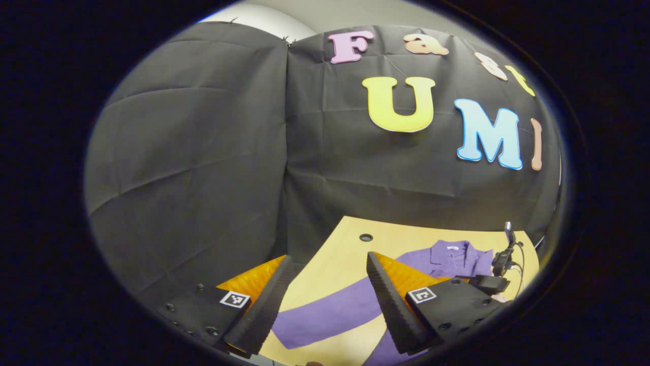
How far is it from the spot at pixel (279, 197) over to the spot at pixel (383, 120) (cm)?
82.7 cm
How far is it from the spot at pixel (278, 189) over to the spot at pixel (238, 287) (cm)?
98.3 cm
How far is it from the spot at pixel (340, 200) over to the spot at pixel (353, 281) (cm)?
57.8 cm
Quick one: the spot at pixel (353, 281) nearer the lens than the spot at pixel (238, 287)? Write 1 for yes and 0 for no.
0
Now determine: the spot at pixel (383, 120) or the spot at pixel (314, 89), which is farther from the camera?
the spot at pixel (314, 89)
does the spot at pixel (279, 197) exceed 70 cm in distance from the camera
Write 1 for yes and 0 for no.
1
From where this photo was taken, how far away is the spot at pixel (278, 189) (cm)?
102.7 cm
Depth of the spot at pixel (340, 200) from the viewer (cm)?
94.5 cm
